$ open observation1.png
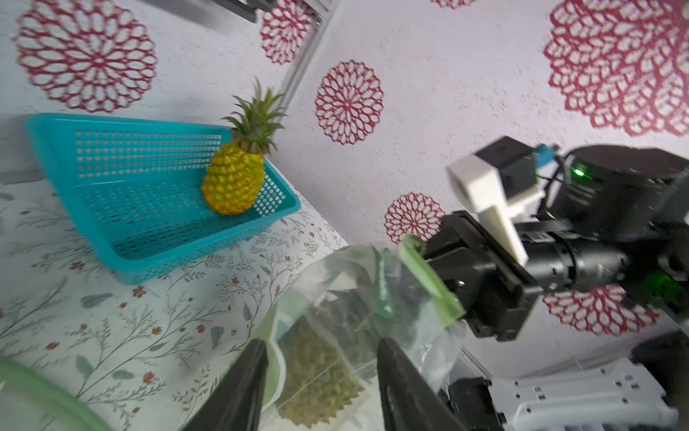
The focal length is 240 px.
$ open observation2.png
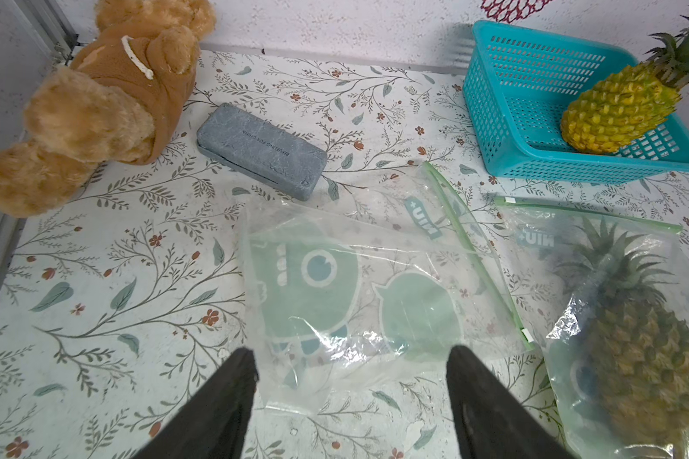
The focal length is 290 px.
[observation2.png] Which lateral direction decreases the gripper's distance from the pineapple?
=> Right
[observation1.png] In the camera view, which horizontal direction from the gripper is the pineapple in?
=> Left
